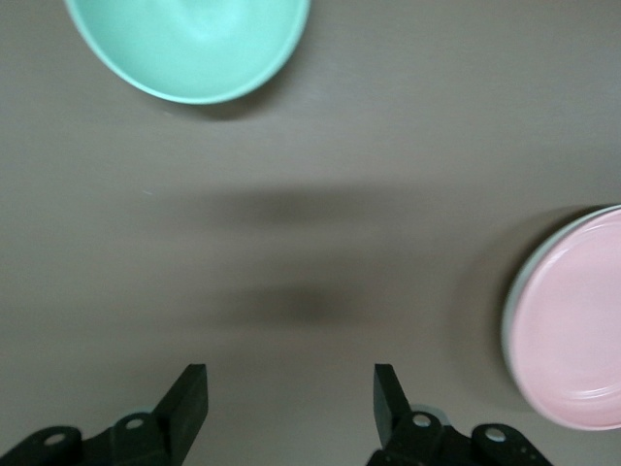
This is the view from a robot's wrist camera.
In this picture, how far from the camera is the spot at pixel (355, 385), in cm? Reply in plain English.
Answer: The depth of the spot at pixel (355, 385) is 33.8 cm.
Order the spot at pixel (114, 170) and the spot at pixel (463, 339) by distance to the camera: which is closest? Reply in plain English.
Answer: Of the two, the spot at pixel (114, 170) and the spot at pixel (463, 339), the one nearest the camera is the spot at pixel (114, 170).
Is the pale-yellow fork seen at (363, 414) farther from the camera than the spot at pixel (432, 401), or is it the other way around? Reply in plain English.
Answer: I'd need a view that shows the pale-yellow fork, and this one doesn't.
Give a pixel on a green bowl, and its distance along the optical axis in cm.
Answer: (195, 44), 25.2 cm
